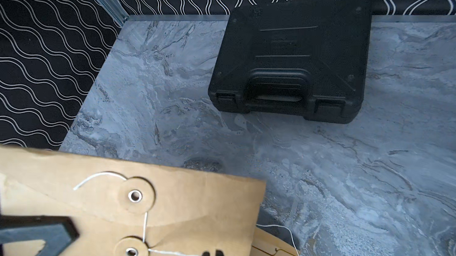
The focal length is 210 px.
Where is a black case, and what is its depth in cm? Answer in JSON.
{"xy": [291, 63], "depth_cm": 32.5}
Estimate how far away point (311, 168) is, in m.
0.33
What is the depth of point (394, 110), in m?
0.31
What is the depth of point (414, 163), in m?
0.28
